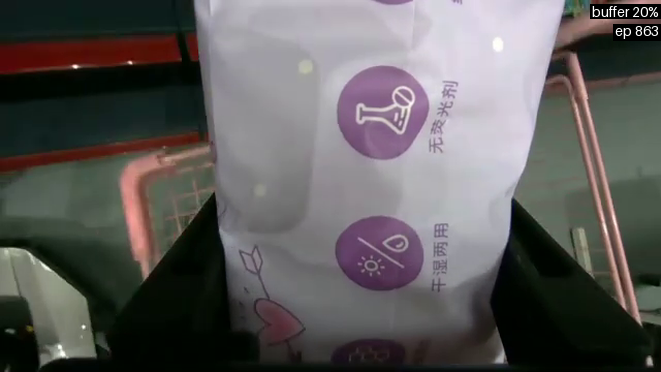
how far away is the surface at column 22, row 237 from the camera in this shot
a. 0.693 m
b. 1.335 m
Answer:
a. 0.693 m
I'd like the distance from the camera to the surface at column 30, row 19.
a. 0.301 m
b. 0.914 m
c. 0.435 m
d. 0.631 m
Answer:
c. 0.435 m
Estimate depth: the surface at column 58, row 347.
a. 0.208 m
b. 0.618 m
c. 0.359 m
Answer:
b. 0.618 m
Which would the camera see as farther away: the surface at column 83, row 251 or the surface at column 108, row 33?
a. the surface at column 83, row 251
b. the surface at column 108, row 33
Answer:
a. the surface at column 83, row 251
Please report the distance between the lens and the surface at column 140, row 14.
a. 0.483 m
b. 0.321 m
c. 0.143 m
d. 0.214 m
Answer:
a. 0.483 m
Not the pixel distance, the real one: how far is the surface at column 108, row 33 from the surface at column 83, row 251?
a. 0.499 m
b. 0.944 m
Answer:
a. 0.499 m
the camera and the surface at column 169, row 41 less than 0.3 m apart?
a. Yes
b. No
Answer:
b. No
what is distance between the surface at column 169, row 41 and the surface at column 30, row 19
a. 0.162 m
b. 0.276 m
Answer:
a. 0.162 m
